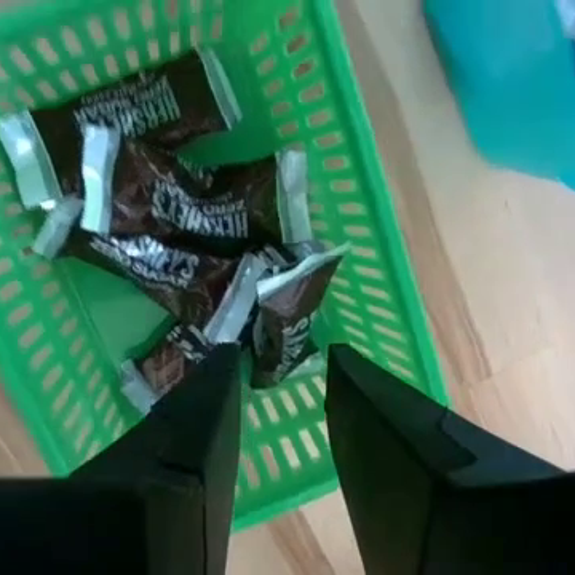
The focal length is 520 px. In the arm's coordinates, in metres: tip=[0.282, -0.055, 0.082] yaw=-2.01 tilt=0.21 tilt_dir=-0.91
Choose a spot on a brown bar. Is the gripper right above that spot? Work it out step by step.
Brown bar: at (288, 312)
Spot straight below the gripper: (262, 309)
Gap right in the picture ~ 0.007 m
Gap up in the picture ~ -0.001 m
Picture right, in the arm's axes = (cos(yaw), sin(yaw)) = (cos(-2.01), sin(-2.01)) = (-0.425, -0.905)
Picture up, in the arm's axes = (-sin(yaw), cos(yaw)) = (0.905, -0.425)
Move = gap right * picture right + gap up * picture up = 0.007 * (-0.425, -0.905) + (-0.001) * (0.905, -0.425) = (-0.004, -0.006) m
Target = tip + move = (0.282, -0.055) + (-0.004, -0.006) = (0.278, -0.061) m
Length of the move = sqrt((-0.004)**2 + (-0.006)**2) = 0.007 m
Lined up (within 0.02 m)? 0.007 < 0.02, so yes
